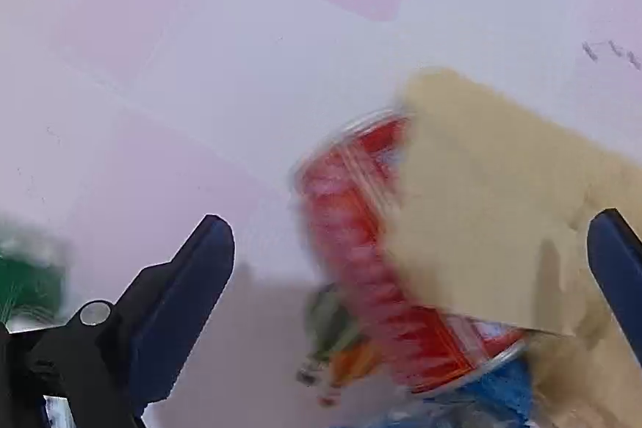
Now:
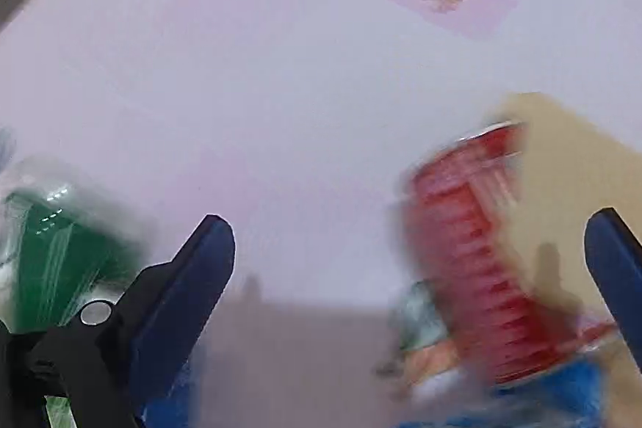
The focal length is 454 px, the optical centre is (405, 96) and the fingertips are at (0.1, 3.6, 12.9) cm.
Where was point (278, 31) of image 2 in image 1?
[175, 27]
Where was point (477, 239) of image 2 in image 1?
[371, 243]
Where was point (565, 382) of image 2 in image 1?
[485, 389]
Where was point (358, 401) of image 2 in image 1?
[286, 408]
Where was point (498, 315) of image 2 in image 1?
[396, 326]
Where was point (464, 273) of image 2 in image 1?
[363, 279]
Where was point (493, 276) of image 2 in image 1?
[387, 285]
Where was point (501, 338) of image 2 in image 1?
[405, 348]
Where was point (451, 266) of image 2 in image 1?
[350, 271]
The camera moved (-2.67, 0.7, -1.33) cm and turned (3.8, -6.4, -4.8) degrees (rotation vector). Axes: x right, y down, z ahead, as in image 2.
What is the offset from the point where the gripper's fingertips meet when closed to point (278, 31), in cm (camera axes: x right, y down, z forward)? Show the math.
Same point in image 1: (175, 27)
Lens distortion: too large to triangulate
Depth ≈ 27.0 cm
Right of the camera ≈ -7.8 cm
Down from the camera ≈ -4.0 cm
Offset = (right, down, depth) − fingertips = (-7.8, -4.0, 27.0) − (0.1, 3.6, 12.9) = (-7.9, -7.6, 14.1) cm
Between the fingers? no
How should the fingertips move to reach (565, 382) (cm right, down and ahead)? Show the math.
Same point in image 1: (485, 389)
Lens distortion: too large to triangulate
Depth ≈ 14.4 cm
Right of the camera ≈ 6.3 cm
Down from the camera ≈ 11.2 cm
Offset = (right, down, depth) − fingertips = (6.3, 11.2, 14.4) − (0.1, 3.6, 12.9) = (6.2, 7.6, 1.5) cm
Between the fingers? no
